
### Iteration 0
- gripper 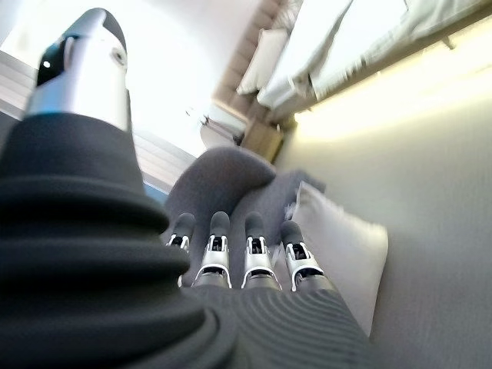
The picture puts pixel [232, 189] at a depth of 1394 mm.
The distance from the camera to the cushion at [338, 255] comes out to 779 mm.
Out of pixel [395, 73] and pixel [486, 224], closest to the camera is pixel [486, 224].
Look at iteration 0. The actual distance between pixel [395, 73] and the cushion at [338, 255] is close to 978 mm.
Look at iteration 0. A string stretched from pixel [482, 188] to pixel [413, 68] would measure 680 mm.

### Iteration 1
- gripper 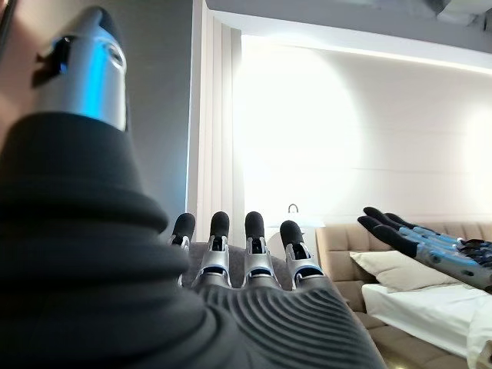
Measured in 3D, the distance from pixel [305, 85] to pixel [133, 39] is 1507 mm.
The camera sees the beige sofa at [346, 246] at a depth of 1940 mm.
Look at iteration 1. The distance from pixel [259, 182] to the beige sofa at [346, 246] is 859 mm.
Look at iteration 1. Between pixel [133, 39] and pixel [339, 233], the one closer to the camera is pixel [133, 39].

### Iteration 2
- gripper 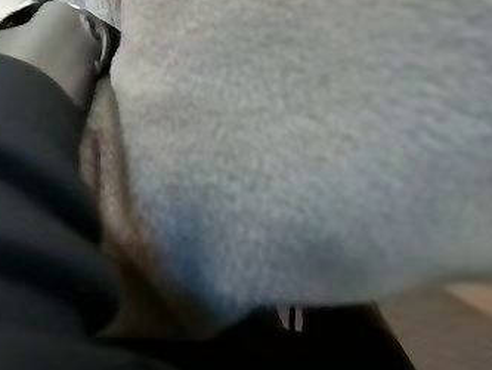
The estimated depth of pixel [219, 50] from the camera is 71 mm.
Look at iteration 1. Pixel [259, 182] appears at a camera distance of 1958 mm.
